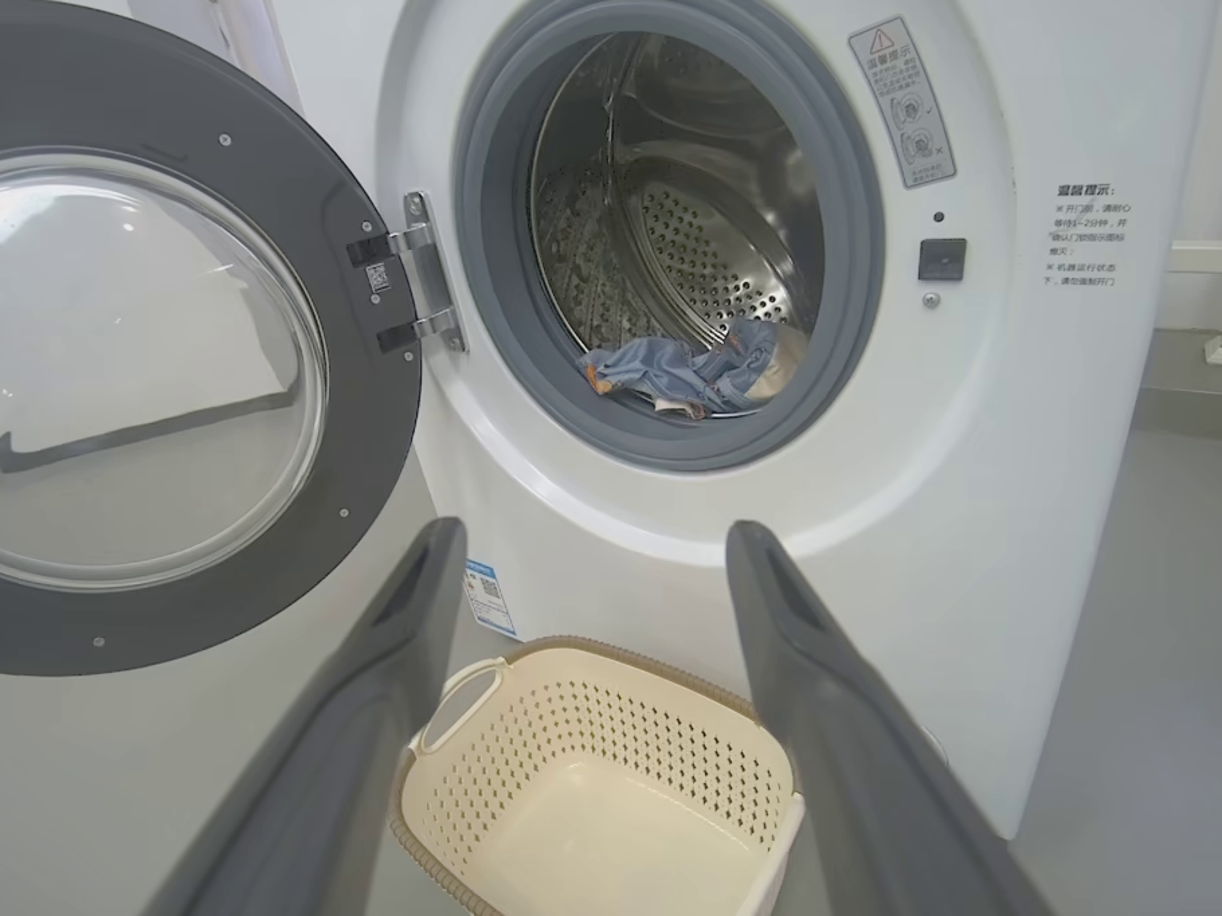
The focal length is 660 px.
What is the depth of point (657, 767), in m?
0.615
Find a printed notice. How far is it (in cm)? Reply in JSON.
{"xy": [884, 51], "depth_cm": 31.4}
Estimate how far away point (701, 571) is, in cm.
54.1
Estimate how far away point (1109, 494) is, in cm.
33.6
